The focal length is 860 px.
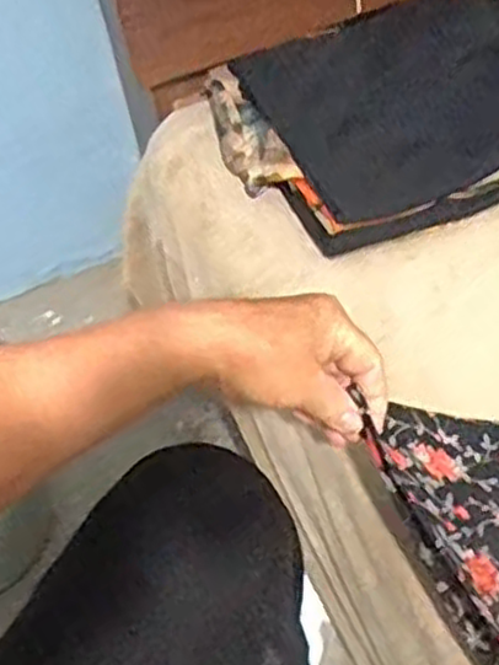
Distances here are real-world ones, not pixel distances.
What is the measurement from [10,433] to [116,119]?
827 millimetres

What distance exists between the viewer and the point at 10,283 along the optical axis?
1282mm

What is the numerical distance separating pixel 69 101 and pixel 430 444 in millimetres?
769

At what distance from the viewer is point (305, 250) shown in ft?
2.46

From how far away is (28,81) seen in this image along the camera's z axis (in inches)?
43.48

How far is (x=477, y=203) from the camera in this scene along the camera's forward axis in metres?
0.75

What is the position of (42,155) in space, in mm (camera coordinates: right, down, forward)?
(-280, -239, 1177)

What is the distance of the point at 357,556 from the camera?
25.10 inches

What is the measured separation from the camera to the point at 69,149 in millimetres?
1183

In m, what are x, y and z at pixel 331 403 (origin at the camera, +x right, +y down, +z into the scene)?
(0.050, 0.044, 0.523)

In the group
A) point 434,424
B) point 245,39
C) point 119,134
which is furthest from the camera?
point 119,134

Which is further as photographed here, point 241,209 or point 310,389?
point 241,209

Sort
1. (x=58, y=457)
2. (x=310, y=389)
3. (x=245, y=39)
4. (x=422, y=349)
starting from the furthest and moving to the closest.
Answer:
(x=245, y=39)
(x=422, y=349)
(x=310, y=389)
(x=58, y=457)

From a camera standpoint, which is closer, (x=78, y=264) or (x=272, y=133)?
(x=272, y=133)

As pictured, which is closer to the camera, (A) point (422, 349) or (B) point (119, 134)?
(A) point (422, 349)

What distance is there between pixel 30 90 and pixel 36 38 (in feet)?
0.26

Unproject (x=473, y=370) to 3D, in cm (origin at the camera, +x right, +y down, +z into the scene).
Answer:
(17.6, 3.0, 67.0)

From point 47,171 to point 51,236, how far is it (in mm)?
107

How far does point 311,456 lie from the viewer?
2.202 ft

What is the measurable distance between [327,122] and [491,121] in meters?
0.15

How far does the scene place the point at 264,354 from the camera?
48.6cm

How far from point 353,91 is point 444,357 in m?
0.28

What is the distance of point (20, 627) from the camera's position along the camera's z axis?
505 mm
